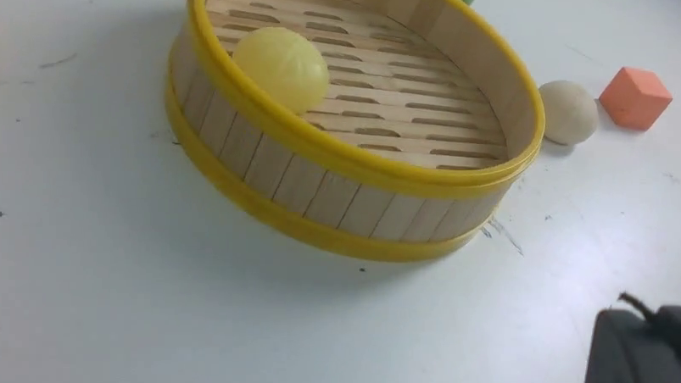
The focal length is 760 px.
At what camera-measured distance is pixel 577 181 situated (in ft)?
1.84

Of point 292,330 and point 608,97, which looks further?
point 608,97

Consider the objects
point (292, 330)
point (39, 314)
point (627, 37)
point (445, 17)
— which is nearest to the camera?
point (39, 314)

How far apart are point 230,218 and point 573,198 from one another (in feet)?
0.86

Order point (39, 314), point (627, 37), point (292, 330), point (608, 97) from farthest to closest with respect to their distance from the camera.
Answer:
point (627, 37) > point (608, 97) > point (292, 330) > point (39, 314)

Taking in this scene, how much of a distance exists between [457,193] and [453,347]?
0.08 meters

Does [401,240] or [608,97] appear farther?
[608,97]

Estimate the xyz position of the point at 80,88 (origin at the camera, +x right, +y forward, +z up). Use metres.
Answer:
(-0.144, 0.428, 0.058)

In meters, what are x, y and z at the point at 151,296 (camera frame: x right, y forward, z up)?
(-0.087, 0.353, -0.048)

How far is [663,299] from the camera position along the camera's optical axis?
50.2cm

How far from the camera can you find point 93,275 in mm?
348

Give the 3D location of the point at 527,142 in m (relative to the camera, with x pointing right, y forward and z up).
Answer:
(0.112, 0.459, 0.029)

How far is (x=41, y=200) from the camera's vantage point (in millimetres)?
365

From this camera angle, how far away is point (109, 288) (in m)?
0.35

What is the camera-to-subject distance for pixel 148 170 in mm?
404

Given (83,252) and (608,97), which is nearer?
(83,252)

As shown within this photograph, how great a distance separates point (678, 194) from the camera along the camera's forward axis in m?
0.60

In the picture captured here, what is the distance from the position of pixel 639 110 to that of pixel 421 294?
0.974ft

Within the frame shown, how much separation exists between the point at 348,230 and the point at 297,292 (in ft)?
0.14

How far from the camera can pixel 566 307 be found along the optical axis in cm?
46.4

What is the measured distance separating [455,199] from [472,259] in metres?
0.07

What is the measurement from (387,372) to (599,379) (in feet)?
0.92

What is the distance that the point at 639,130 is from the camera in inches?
25.48
